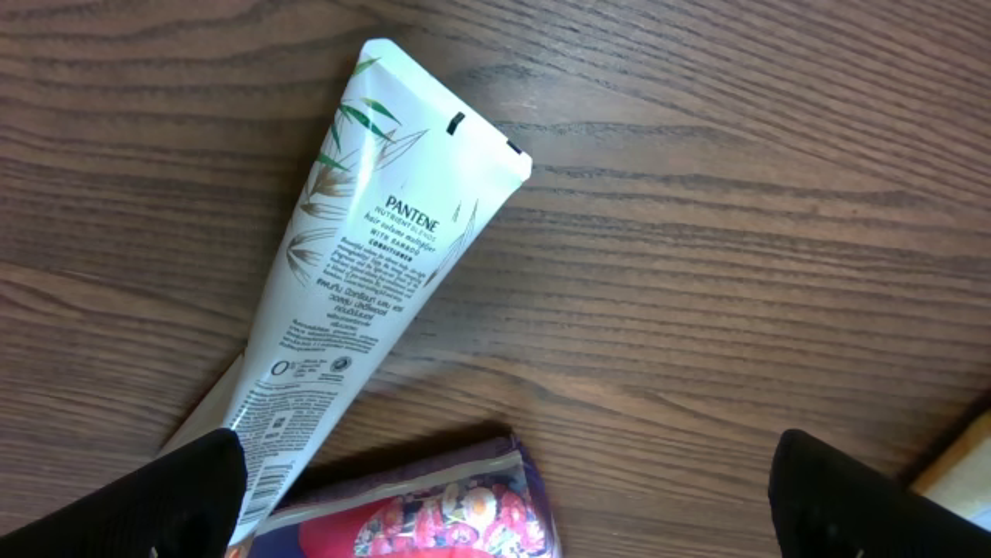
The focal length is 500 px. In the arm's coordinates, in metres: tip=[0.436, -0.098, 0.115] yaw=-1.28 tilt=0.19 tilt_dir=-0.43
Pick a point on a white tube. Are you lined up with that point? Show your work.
White tube: at (418, 171)
Where the gripper would land: (459, 272)
Offset right in the image ~ -0.014 m
Offset up in the image ~ 0.044 m
Image right, in the arm's axes = (cos(yaw), sin(yaw)) = (cos(-1.28), sin(-1.28)) = (0.287, -0.958)
Image up, in the arm's axes = (-sin(yaw), cos(yaw)) = (0.958, 0.287)
Move = offset right * image right + offset up * image up = -0.014 * (0.287, -0.958) + 0.044 * (0.958, 0.287) = (0.038, 0.026) m
Target = tip + move = (0.436, -0.098) + (0.038, 0.026) = (0.474, -0.072) m
Distance to move = sqrt(0.038**2 + 0.026**2) = 0.046 m
Lined up (within 0.02 m)? 0.046 >= 0.02, so no
